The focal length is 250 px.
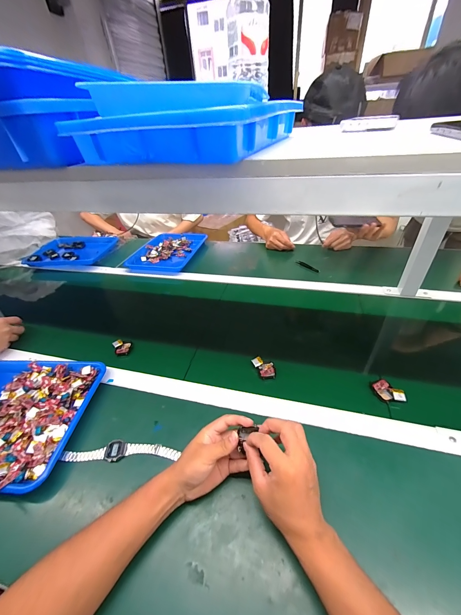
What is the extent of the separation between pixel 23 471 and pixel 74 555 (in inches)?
7.50

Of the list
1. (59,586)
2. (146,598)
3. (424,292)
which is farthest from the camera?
(424,292)

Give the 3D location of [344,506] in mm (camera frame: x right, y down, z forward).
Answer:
(166, 289, 363)

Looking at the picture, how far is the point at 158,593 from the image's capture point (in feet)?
1.00

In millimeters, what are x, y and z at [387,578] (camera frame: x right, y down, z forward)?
(190, 327, 302)

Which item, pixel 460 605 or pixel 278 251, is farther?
pixel 278 251

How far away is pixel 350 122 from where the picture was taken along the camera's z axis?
1.248 feet

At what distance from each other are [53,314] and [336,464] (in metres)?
1.76

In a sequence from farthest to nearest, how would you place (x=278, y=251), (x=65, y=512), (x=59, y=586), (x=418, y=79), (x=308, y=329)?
(x=308, y=329)
(x=278, y=251)
(x=418, y=79)
(x=65, y=512)
(x=59, y=586)

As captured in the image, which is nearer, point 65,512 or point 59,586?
point 59,586

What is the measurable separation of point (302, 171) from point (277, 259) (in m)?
0.75

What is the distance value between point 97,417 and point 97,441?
46 mm

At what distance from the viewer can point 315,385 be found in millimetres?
522

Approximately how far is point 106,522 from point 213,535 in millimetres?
142

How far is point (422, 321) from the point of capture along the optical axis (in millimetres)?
974

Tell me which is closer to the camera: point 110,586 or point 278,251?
point 110,586

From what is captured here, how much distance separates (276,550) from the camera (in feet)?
1.07

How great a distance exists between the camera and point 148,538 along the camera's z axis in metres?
0.34

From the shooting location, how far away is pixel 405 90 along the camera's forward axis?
1.901ft

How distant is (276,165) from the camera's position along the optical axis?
25.1 cm

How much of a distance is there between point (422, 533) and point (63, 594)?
1.437 ft

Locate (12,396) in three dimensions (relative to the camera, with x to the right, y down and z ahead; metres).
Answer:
(-0.458, 0.186, 0.525)

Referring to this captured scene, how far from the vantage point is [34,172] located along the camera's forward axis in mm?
308
